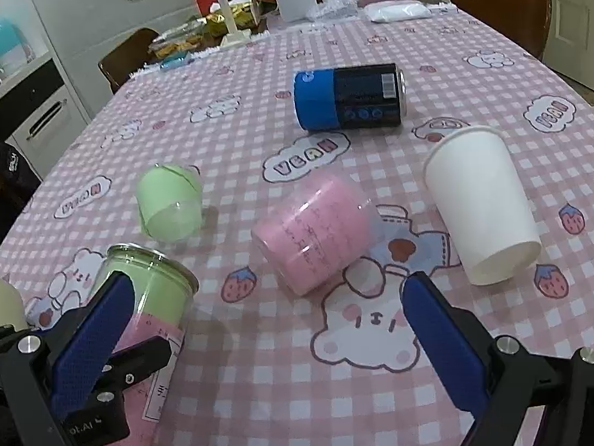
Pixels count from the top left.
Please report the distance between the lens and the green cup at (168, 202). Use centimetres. Close to 26.4 centimetres.
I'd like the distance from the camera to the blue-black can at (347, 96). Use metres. 0.314 metres, roughly.
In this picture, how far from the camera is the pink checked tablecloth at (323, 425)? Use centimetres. Maybe 15.0 centimetres.
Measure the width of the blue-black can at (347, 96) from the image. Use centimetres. That'd be about 6.4 centimetres.
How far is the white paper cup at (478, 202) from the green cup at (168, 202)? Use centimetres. Around 22.5 centimetres.
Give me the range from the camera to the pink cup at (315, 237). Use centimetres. Its depth is about 19.5 centimetres.
